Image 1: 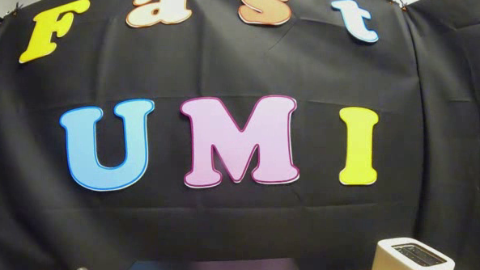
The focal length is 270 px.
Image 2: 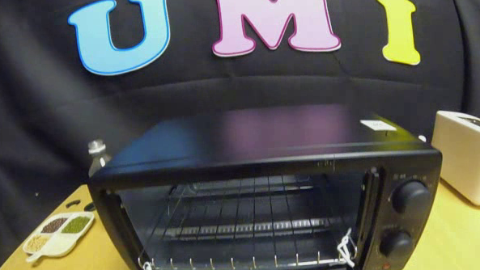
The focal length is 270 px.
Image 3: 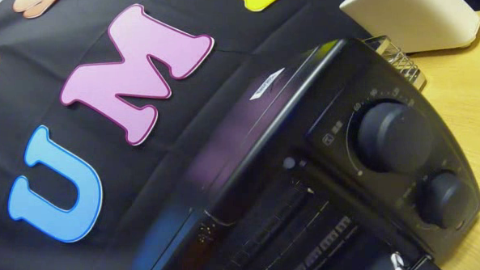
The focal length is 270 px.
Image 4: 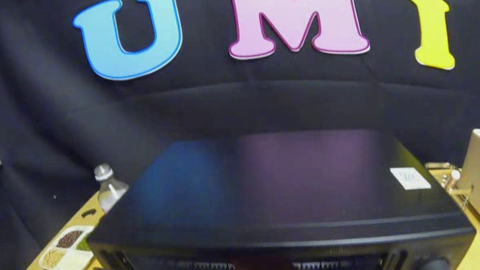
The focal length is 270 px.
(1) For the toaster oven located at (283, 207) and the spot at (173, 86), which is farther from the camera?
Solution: The spot at (173, 86).
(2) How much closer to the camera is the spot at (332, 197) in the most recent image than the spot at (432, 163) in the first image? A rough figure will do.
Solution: 0.65 metres.
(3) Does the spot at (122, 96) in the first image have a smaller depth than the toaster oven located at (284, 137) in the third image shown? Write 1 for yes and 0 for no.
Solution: 0
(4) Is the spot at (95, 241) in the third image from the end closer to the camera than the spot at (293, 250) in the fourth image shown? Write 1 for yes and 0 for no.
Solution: 0
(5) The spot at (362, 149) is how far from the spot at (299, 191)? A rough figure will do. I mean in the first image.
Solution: 0.28 metres.
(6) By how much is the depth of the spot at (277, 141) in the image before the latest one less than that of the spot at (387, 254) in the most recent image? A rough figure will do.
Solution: 0.04 metres.
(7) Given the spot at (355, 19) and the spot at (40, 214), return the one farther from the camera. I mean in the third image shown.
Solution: The spot at (40, 214).
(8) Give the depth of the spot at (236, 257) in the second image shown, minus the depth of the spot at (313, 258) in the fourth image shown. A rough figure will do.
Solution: 0.12 metres.
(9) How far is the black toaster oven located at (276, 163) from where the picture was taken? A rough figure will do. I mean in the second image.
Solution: 0.19 metres.
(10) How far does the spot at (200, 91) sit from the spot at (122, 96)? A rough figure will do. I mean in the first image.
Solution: 0.25 metres.
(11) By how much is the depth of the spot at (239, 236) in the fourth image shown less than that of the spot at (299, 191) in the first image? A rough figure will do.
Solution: 0.63 metres.
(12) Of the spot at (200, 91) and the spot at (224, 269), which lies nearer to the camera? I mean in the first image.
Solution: The spot at (224, 269).
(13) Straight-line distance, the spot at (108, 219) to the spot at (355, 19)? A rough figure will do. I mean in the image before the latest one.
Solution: 0.77 metres.
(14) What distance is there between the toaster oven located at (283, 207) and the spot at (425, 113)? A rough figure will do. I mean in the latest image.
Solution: 0.67 metres.
